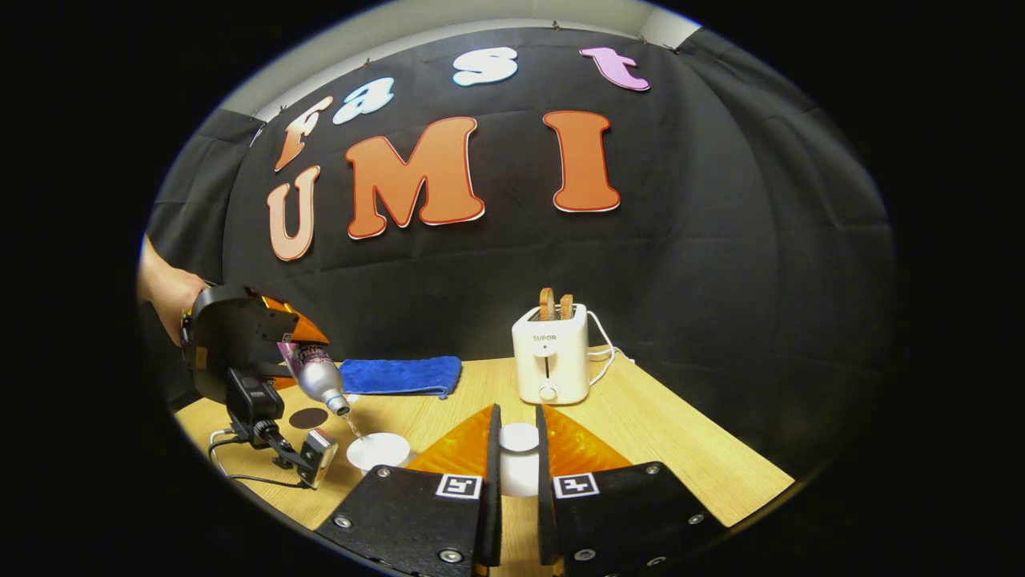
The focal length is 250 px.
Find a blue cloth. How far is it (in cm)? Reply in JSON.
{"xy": [371, 377], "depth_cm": 51.3}
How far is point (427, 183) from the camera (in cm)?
51.7
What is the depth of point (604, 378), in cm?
45.9
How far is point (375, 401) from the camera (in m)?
0.43
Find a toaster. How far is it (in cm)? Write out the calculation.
Position in the image: (549, 341)
Opposite edges: (514, 355), (587, 353)
Span in pixels = sqrt((587 - 514)^2 + (355 - 353)^2) = 73 px
Real span ≈ 11.6 cm
Depth = focal length * real span / span in pixels = 250 * 11.6 / 73 = 39.7 cm
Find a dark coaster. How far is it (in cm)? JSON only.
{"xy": [315, 415], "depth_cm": 34.2}
